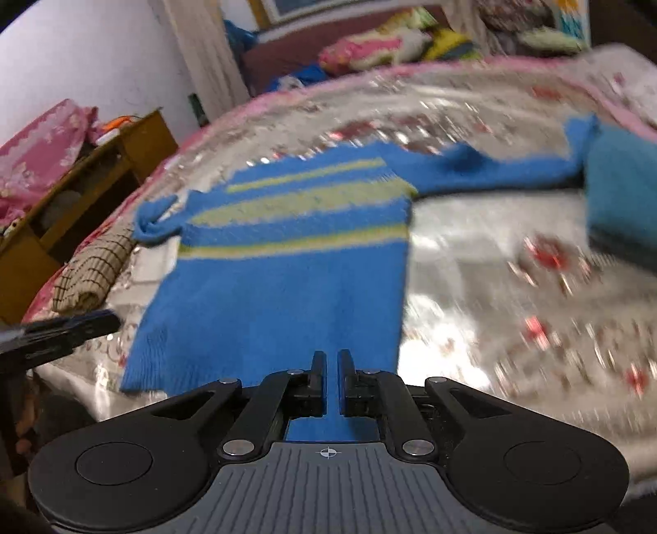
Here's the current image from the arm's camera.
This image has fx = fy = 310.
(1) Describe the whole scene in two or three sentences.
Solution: A blue knitted sweater with yellow-green stripes is spread out on a bed with a shiny, floral-patterned cover. A folded checked cloth and a folded teal fabric item lie on either side of it, with a wooden piece of furniture to the left and more colourful fabrics piled at the back. A black gripper is in the foreground.
(2) How far is the wooden table at (82, 181) to the sweater at (288, 279) (m)?
Solution: 1.374 m
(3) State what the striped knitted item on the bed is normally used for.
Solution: Wearing to keep warm
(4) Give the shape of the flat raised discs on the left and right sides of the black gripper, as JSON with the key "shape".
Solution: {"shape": "round"}
